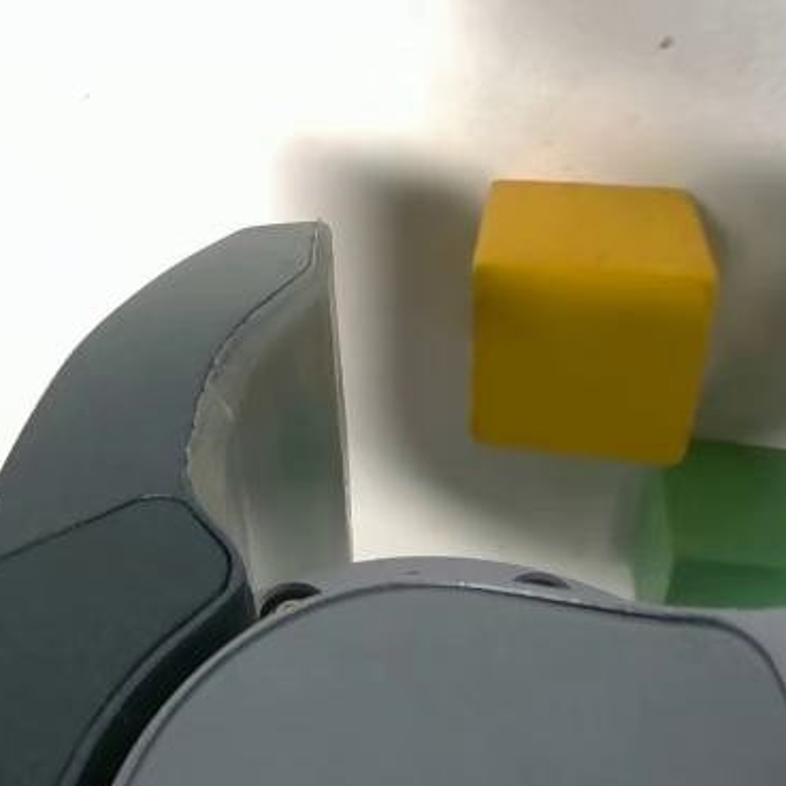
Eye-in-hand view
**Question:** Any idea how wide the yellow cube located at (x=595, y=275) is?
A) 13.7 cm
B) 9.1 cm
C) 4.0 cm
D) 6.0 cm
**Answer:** C

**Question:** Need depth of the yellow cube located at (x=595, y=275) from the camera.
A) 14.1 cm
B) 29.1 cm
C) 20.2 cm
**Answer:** A

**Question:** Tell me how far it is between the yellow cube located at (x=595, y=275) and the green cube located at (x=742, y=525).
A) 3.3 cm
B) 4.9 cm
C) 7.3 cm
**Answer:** C

